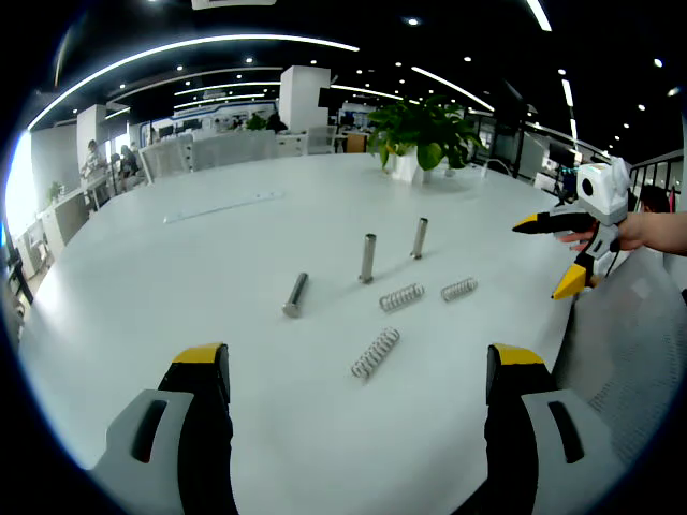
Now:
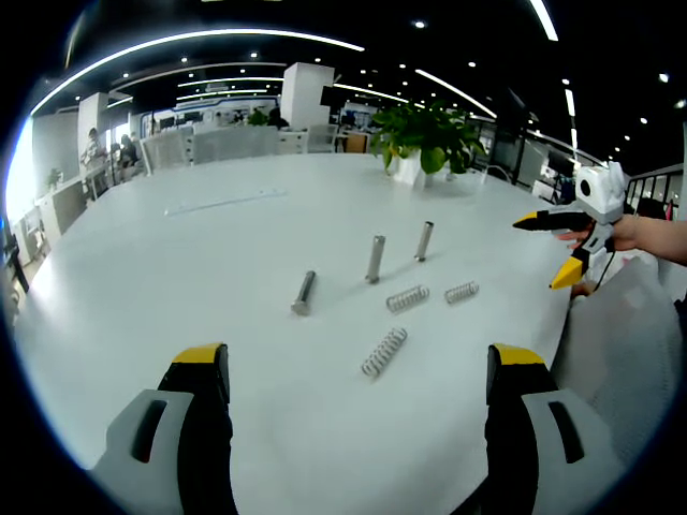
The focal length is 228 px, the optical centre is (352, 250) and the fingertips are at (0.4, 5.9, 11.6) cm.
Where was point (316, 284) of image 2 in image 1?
[308, 286]
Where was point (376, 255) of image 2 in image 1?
[368, 255]
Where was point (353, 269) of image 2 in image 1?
[347, 270]
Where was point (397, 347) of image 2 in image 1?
[389, 348]
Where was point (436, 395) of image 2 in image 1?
[430, 397]
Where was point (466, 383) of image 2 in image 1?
[464, 384]
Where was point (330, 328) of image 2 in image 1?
[321, 330]
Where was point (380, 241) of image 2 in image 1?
[371, 240]
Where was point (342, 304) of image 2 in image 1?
[335, 305]
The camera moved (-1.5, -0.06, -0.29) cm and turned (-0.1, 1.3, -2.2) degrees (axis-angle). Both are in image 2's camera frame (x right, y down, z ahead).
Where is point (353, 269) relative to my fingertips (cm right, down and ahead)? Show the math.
Match in image 1: (347, 270)
Lens distortion: small
Without the rotation = (347, 270) rotated by (0.1, -1.3, 2.2) degrees = (341, 269)
Shift in x = 341 − 353 = -12 px
Pixels from centre = 341 − 352 = -11 px
Depth = (focal length × move right − pixels from centre × move ahead) ÷ shift = (228 × (-1.5) − (-11) × (-0.29)) ÷ (-12) = (-342 − 3.19) ÷ (-12) = -345.19 ÷ (-12) = 28.8 cm
Right of the camera = (x − centre x) × depth ÷ focal length = (353 − 352) × 28.8 ÷ 228 = 0.1 cm
Down from the camera = (y − centre y) × depth ÷ focal length = (269 − 250) × 28.8 ÷ 228 = 2.4 cm
From the fingertips = (right, down, depth) − fingertips = (0.1, 2.4, 28.8) − (0.4, 5.9, 11.6) = (-0.3, -3.5, 17.2) cm
Between the fingers? no
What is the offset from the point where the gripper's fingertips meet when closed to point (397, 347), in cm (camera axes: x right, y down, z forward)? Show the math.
Match in image 1: (389, 348)
Lens distortion: too large to triangulate
Depth ≈ 18.9 cm
Right of the camera ≈ 4.1 cm
Down from the camera ≈ 8.7 cm
From the fingertips = (right, down, depth) − fingertips = (4.1, 8.7, 18.9) − (0.4, 5.9, 11.6) = (3.7, 2.8, 7.3) cm
Between the fingers? no
